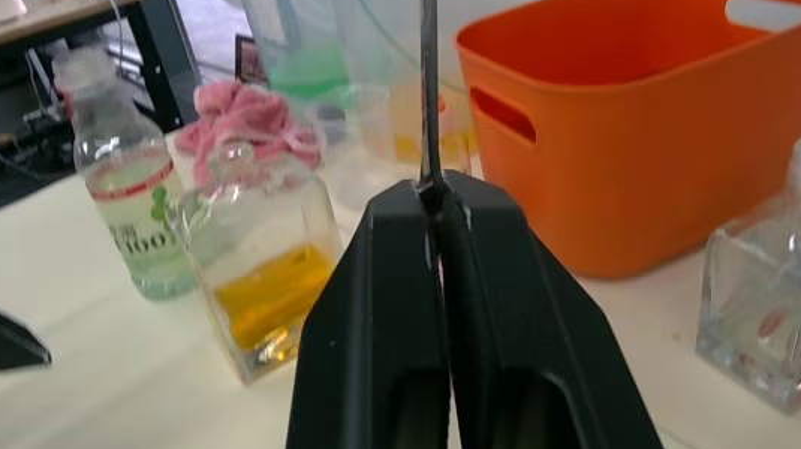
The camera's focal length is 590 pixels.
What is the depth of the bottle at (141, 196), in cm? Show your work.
Actual span ~ 19.8 cm
Endpoints: (69, 51), (188, 289)
Span in pixels = sqrt((188 - 69)**2 + (289 - 51)**2) = 266 px
Depth = focal length * actual span / span in pixels = 590 * 19.8 / 266 = 43.9 cm
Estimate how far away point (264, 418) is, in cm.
34.7
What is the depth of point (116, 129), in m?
0.41
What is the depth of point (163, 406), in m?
0.37
